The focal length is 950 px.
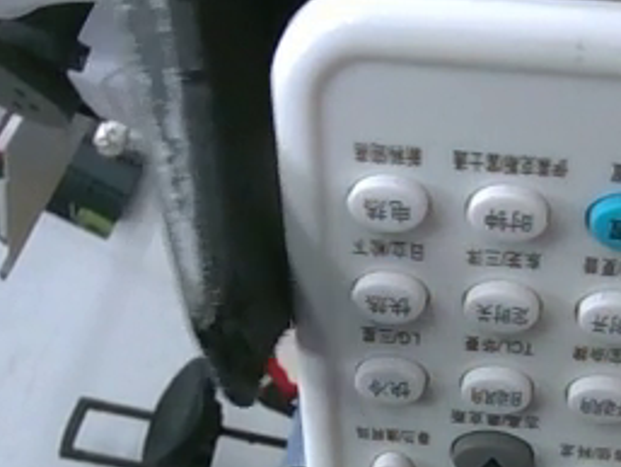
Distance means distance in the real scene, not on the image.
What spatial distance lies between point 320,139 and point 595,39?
29mm

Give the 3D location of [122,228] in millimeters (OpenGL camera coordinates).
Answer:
(-593, 5, -3271)

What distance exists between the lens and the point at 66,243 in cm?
316.1

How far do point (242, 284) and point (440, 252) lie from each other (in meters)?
0.021

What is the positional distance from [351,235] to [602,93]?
3.1 centimetres

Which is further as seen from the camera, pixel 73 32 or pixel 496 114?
pixel 73 32

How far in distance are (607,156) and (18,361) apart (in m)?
2.910

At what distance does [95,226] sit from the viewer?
3221mm

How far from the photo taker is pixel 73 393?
2.841 metres

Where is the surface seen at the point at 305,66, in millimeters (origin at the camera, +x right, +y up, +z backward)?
(0, 16, -98)

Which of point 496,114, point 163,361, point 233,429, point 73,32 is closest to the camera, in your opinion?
point 496,114

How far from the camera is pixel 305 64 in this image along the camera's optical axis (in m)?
0.098

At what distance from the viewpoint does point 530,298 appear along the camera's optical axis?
0.332ft

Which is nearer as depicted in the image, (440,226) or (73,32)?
(440,226)

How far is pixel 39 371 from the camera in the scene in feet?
9.372

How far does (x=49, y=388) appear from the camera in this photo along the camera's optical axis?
2830mm

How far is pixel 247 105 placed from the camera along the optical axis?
0.116 meters

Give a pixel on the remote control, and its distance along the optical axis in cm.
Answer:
(494,385), 10.7 cm
